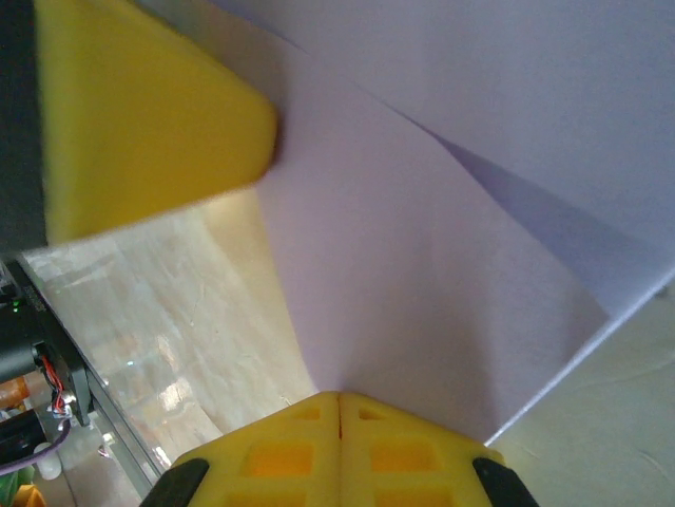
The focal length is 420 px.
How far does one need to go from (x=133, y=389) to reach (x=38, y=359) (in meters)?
0.185

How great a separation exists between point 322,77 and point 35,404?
81.5cm

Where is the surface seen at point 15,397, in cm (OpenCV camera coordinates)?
(-53.3, 23.0, 67.8)

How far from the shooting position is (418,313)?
72 millimetres

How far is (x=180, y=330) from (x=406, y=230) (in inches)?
4.35

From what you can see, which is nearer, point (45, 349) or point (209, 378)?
point (209, 378)

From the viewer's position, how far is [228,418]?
5.61 inches

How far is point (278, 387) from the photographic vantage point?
0.112 meters

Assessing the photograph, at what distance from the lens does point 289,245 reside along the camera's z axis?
0.299ft

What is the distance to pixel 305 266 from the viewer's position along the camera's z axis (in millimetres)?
89

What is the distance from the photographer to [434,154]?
0.061 meters

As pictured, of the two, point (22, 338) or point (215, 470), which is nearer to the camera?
point (215, 470)

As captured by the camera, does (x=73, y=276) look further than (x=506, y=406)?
Yes

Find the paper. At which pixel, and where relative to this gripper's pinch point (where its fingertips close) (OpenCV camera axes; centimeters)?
[443,265], offset (1.6, -3.4, -2.8)

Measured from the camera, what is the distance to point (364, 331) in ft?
0.270

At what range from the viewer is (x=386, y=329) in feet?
0.255

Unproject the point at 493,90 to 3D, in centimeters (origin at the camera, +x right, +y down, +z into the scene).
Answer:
(2.0, -2.1, 5.3)
